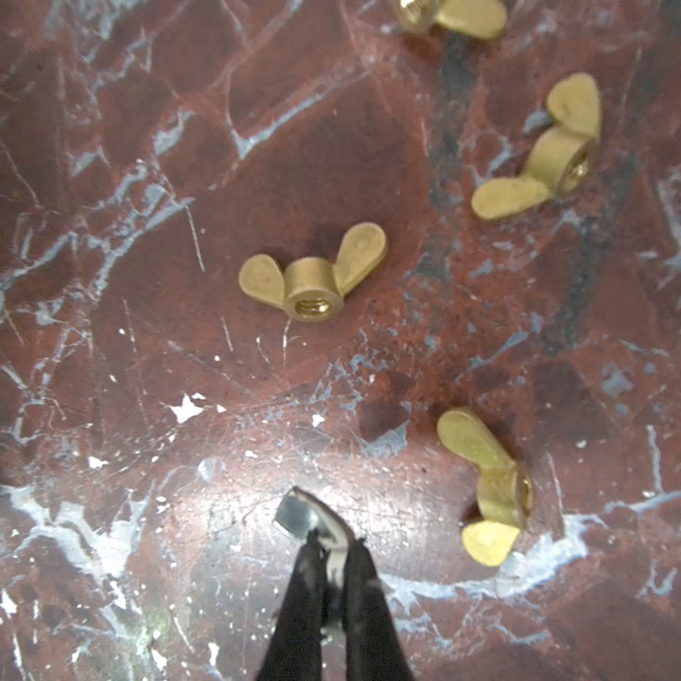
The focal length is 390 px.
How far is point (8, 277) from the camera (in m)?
0.156
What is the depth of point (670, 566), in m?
0.119
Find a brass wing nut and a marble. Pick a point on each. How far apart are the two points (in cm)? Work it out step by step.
Brass wing nut: pixel (306, 291), depth ≈ 11.1 cm
Marble: pixel (655, 327), depth ≈ 11.0 cm
Offset across the image ≈ 10.1 cm
Depth offset = 11.1 - 11.0 = 0.1 cm
Straight-line distance = sqrt(offset across the image^2 + depth offset^2) = sqrt(10.1^2 + 0.1^2) = 10.1 cm
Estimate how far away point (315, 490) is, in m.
0.141
